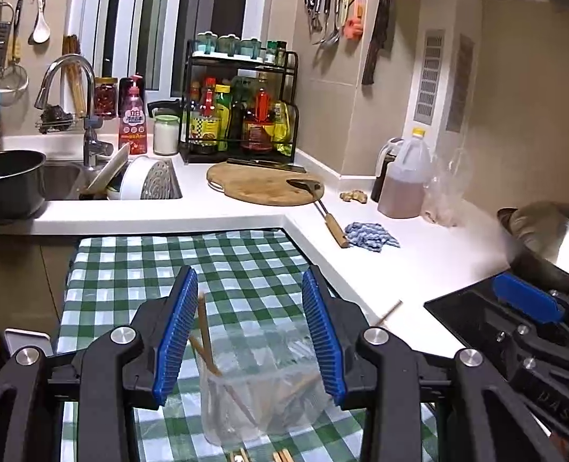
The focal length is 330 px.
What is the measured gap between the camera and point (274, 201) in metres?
0.825

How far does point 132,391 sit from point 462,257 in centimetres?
80.3

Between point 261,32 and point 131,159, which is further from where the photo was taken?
point 261,32

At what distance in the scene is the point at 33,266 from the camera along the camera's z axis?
602mm

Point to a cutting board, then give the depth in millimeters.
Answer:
(264, 183), 919 millimeters

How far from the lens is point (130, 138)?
1.009 metres

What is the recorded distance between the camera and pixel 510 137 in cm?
76.2

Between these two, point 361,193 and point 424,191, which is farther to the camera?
point 361,193

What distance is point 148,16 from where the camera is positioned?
97.2cm

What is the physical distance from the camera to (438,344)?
0.444 meters

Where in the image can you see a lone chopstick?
[389, 312]

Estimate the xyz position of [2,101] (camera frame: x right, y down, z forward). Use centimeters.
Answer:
(-98.7, -42.5, 76.5)

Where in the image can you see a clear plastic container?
(256,404)

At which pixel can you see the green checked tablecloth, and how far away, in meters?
(235, 265), 0.657 meters

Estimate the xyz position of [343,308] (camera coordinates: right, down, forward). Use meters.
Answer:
(0.019, 0.025, 0.103)

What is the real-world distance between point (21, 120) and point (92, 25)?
0.458 m

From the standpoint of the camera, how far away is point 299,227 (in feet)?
2.436

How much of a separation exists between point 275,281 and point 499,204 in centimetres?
71.0

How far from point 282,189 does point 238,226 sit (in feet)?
0.620

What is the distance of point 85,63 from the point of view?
2.476 feet

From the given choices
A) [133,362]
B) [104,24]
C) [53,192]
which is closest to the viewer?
[133,362]
